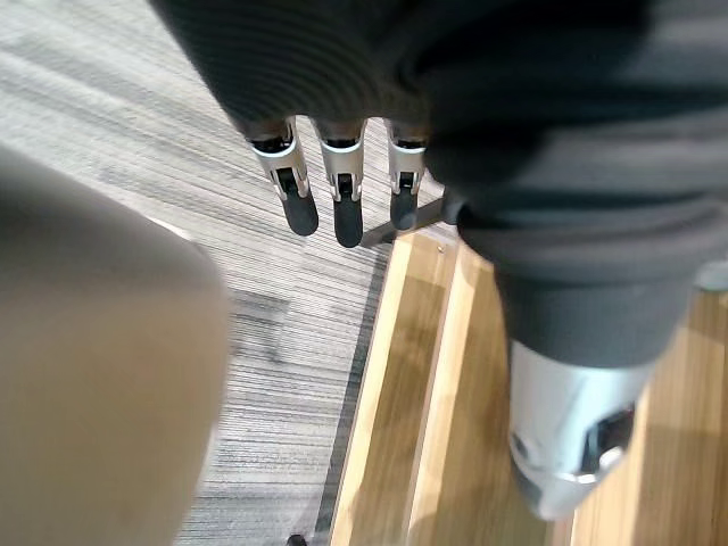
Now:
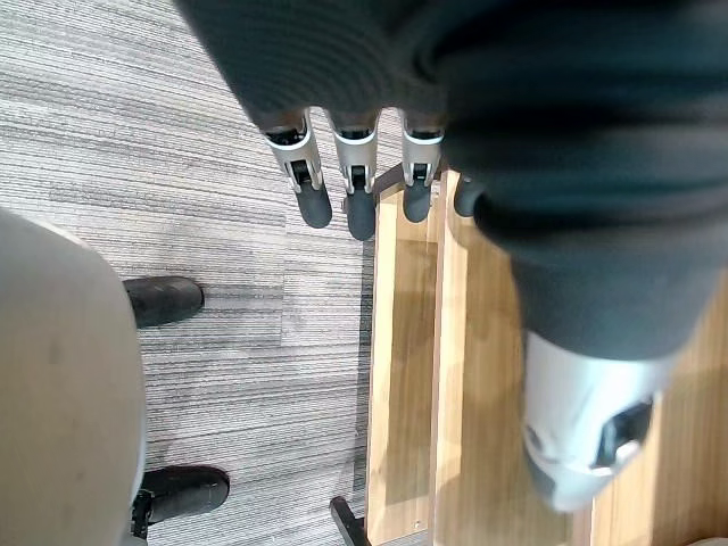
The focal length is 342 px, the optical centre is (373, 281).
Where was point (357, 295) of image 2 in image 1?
[357, 324]
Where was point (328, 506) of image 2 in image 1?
[285, 543]
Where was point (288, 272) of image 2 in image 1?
[297, 289]
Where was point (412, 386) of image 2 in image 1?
[396, 423]
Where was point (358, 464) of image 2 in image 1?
[326, 502]
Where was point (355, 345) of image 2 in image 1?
[346, 373]
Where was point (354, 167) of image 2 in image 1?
moved
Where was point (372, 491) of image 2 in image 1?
[337, 529]
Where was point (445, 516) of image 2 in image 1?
out of view
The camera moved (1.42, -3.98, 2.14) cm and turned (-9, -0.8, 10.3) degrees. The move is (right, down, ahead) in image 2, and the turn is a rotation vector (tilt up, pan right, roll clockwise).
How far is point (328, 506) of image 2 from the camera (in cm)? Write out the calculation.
In image 1: (285, 543)
Lens distortion: small
Without the rotation = (285, 543) rotated by (9, 0.8, -10.3) degrees = (337, 476)
Disparity in y = 476 - 506 = -30 px
Pixels from centre = 476 - 281 = 195 px
Depth = (focal length * move down - pixels from centre * move ahead) / disparity = (342 * (-3.98) - 195 * 2.14) / (-30) = (-1361.16 - 417.3) / (-30) = -1778.46 / (-30) = 59.3 cm
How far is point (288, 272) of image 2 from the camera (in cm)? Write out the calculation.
In image 1: (297, 289)
Lens distortion: small
Without the rotation = (297, 289) rotated by (9, 0.8, -10.3) degrees = (299, 249)
Disparity in y = 249 - 272 = -23 px
Pixels from centre = 249 - 281 = -32 px
Depth = (focal length * move down - pixels from centre * move ahead) / disparity = (342 * (-3.98) - (-32) * 2.14) / (-23) = (-1361.16 - (-68.48)) / (-23) = -1292.68 / (-23) = 56.2 cm
